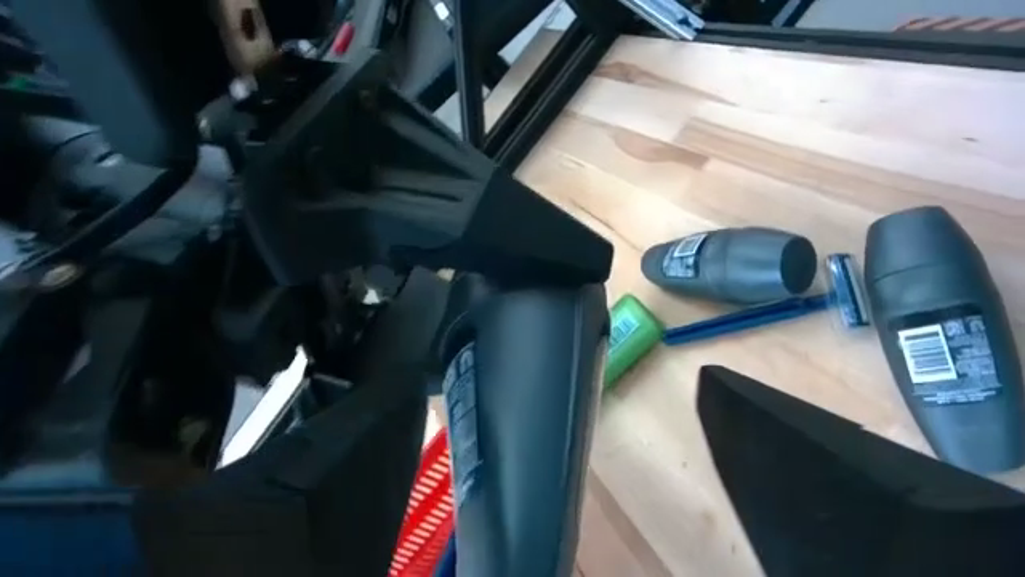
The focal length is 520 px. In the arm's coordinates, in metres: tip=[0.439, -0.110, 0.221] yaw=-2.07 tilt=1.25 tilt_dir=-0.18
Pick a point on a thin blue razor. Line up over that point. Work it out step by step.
Thin blue razor: pixel (753, 318)
Going straight down, the gripper lands at: (564, 385)
Gap right in the picture ≈ 0.002 m
Gap up in the picture ≈ 0.137 m
Picture right, in the arm's axes = (cos(yaw), sin(yaw)) = (cos(-2.07), sin(-2.07)) = (-0.479, -0.878)
Picture up, in the arm's axes = (-sin(yaw), cos(yaw)) = (0.878, -0.479)
Move = gap right × picture right + gap up × picture up = 0.002 × (-0.479, -0.878) + 0.137 × (0.878, -0.479) = (0.119, -0.067) m
Goal = tip + move = (0.439, -0.110) + (0.119, -0.067) = (0.558, -0.177) m
Length of the move = √(0.119² + (-0.067)²) = 0.137 m
Lined up to begin with (within 0.02 m)? 0.137 ≥ 0.02, so no
